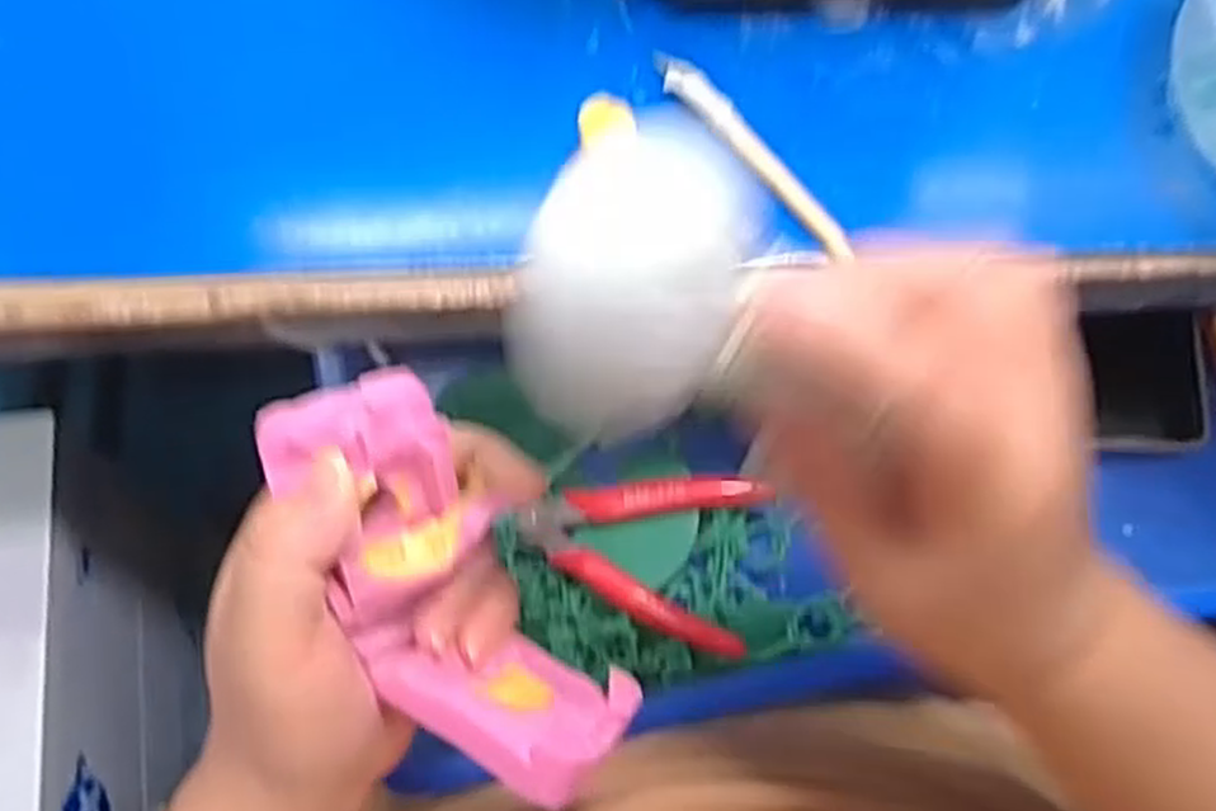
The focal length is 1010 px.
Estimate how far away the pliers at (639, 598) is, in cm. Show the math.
Edge pixels: (534, 502), (770, 501)
Physical span across the line of sight ≈ 10.3 cm
Apparent span = √((770 - 534)² + (502 - 501)²) = 236 px
Distance = focal length · physical span / apparent span = 1010 · 10.3 / 236 = 44.1 cm
